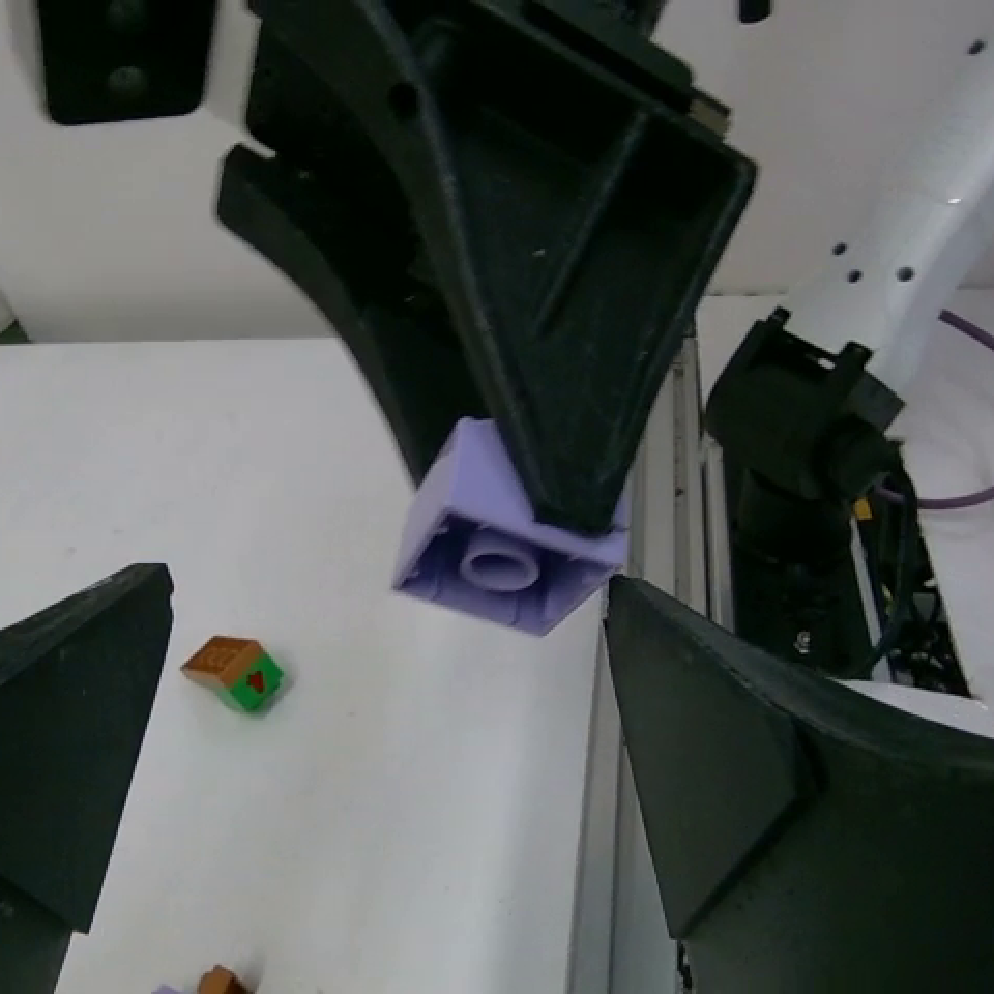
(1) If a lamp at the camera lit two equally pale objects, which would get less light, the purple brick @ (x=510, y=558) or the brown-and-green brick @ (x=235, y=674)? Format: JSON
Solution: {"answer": "the brown-and-green brick"}
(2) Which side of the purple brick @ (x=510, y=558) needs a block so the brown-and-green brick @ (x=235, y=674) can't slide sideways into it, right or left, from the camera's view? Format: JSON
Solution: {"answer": "left"}
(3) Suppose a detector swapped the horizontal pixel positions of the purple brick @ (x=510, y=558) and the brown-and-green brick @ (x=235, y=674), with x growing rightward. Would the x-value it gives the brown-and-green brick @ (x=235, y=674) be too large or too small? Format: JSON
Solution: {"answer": "too large"}
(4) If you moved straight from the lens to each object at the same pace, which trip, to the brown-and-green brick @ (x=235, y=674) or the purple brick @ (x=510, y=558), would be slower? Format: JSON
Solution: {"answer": "the brown-and-green brick"}
